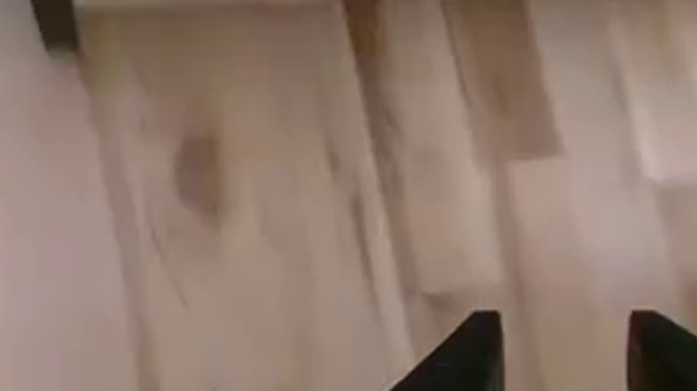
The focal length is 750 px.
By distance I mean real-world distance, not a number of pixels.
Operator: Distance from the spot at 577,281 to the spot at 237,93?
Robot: ~16.1 centimetres
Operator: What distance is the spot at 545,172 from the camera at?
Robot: ~32.8 centimetres
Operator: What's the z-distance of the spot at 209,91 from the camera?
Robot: ~29.7 centimetres
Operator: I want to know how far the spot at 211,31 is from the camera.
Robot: ~30.3 centimetres
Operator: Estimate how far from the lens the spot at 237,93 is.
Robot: ~30.0 centimetres
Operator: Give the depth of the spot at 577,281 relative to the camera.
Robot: ~31.9 centimetres
